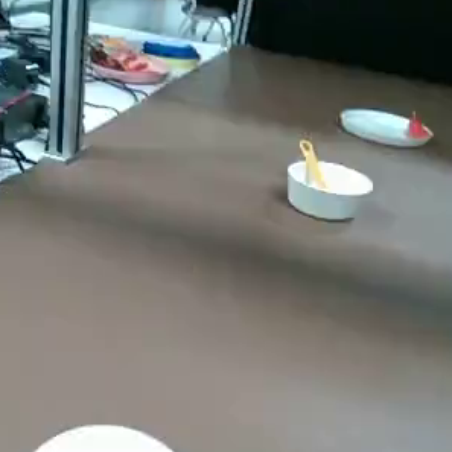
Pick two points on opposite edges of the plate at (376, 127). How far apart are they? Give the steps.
True size: about 17.5 cm
Edges: (342, 117), (429, 139)
Apparent size = sqrt((429 - 342)^2 + (139 - 117)^2) = 90 px
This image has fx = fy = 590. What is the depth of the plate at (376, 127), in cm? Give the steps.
Distance = focal length * true size / apparent size = 590 * 17.5 / 90 = 114.7 cm
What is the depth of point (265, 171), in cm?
95.2
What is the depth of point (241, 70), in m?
1.553
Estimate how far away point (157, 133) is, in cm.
105.6
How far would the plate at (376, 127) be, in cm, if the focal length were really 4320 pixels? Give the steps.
Distance = focal length * true size / apparent size = 4320 * 17.5 / 90 = 840.0 cm
